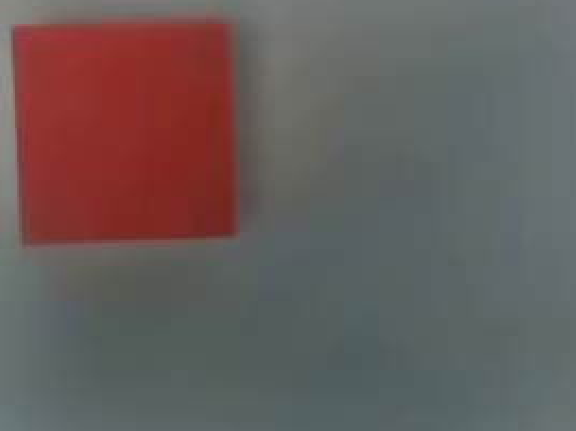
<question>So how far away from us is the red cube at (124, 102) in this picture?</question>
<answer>Maybe 0.235 m.</answer>
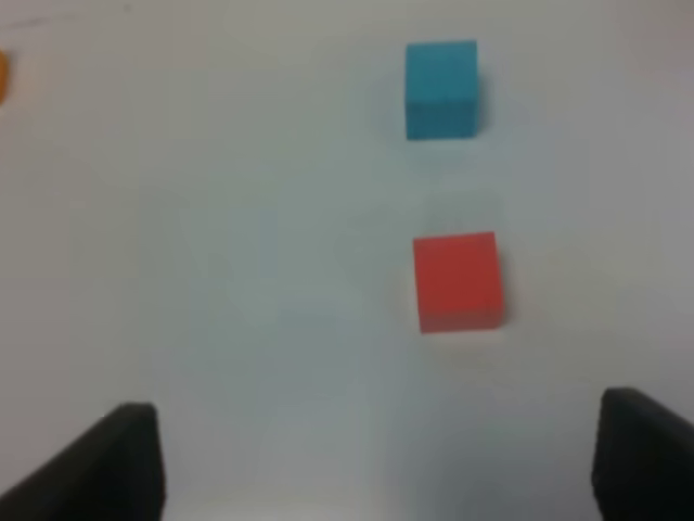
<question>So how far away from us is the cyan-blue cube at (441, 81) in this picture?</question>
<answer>Maybe 0.351 m.</answer>
